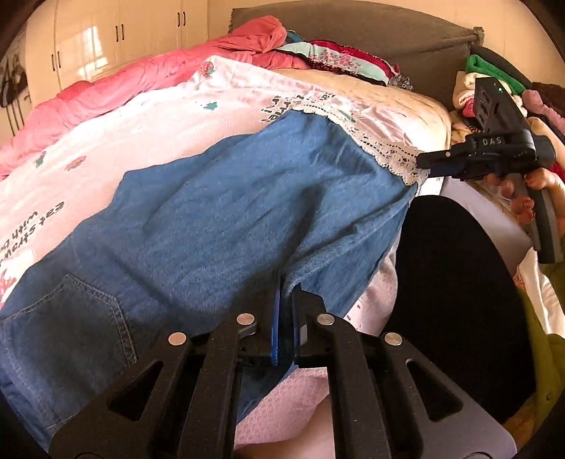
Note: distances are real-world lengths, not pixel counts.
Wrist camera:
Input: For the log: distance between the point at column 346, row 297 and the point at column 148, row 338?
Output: Estimated: 12.1 cm.
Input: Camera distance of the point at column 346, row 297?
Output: The depth is 13.0 cm.
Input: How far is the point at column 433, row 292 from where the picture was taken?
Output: 14.8 cm from the camera.
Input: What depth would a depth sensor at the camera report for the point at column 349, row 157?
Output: Around 21.8 cm.
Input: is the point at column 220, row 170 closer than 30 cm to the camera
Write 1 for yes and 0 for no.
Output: 1
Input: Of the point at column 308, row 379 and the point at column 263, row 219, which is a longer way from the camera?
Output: I'd go with the point at column 263, row 219.
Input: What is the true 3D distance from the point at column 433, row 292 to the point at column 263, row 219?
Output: Looks like 15.6 cm.
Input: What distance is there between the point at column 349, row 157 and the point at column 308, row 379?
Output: They're about 20.7 cm apart.
